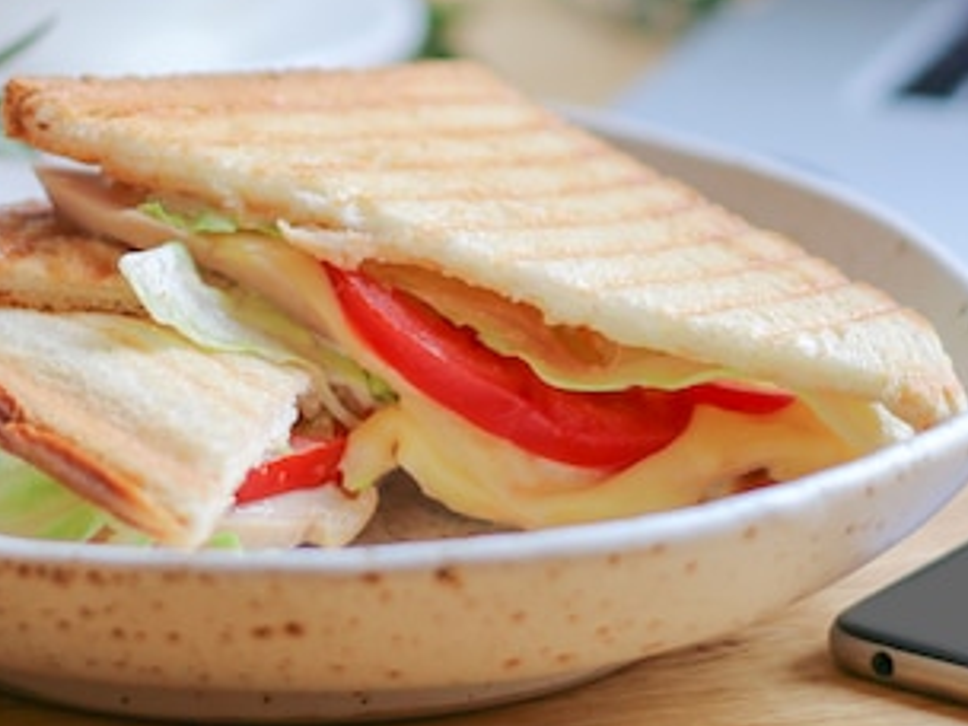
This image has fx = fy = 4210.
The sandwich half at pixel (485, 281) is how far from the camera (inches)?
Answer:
roughly 22.7 in
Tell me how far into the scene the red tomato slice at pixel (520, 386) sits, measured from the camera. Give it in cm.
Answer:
roughly 58.2 cm
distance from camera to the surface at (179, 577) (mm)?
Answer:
roughly 521 mm
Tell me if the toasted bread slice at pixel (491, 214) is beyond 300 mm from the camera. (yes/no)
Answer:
yes
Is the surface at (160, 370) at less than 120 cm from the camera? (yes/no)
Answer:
yes
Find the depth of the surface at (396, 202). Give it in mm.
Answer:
roughly 586 mm
